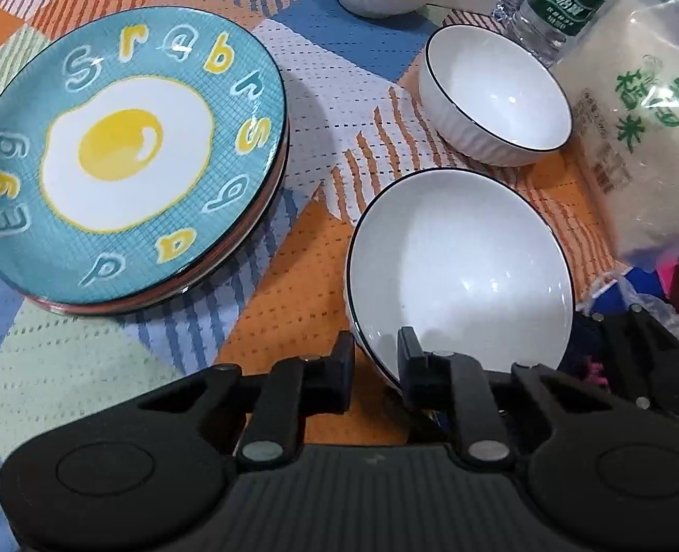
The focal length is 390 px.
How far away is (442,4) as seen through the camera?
33.1 centimetres

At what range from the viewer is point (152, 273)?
0.16 meters

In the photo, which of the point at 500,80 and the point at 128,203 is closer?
the point at 128,203

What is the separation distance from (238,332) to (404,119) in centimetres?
19.3

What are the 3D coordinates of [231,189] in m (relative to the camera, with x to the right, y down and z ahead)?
(-0.056, -0.044, 0.190)

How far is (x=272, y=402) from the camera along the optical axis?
0.08 m

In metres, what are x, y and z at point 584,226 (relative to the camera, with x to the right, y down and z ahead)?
(0.207, -0.040, 0.279)

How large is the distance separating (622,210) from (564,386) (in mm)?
255

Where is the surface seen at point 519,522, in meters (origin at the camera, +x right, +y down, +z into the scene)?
(0.025, 0.036, 0.042)

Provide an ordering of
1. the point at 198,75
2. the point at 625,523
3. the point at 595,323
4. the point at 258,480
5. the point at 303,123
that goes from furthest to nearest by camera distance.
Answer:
1. the point at 303,123
2. the point at 198,75
3. the point at 595,323
4. the point at 258,480
5. the point at 625,523

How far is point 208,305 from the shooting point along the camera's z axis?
0.664 feet

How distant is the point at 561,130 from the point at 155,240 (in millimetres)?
276

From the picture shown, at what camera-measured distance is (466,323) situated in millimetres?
194

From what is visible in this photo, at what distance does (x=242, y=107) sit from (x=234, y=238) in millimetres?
88

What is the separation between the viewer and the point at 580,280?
261 mm

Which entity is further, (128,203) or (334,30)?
(334,30)

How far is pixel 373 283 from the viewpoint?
0.18 metres

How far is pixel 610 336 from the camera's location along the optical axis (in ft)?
0.53

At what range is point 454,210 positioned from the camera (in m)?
0.19

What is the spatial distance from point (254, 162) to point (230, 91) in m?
0.06

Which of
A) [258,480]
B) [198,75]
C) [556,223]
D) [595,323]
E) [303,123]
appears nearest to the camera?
[258,480]

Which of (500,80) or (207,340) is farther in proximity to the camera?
(500,80)

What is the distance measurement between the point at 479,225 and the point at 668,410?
0.14m
